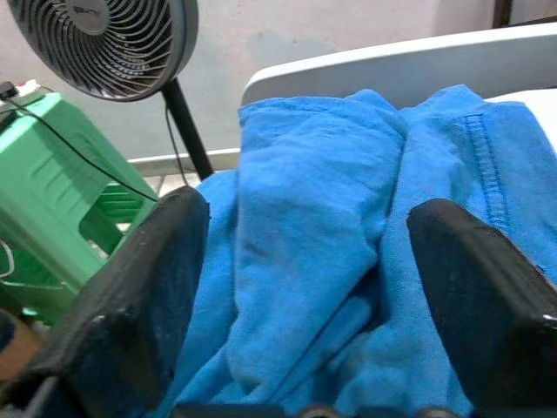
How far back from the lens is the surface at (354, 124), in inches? about 7.2 inches
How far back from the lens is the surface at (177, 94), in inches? about 25.9 inches
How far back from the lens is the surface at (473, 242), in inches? about 2.8 inches
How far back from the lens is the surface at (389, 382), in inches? about 4.6 inches
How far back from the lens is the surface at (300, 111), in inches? about 8.3 inches
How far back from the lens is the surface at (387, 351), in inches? about 4.8 inches
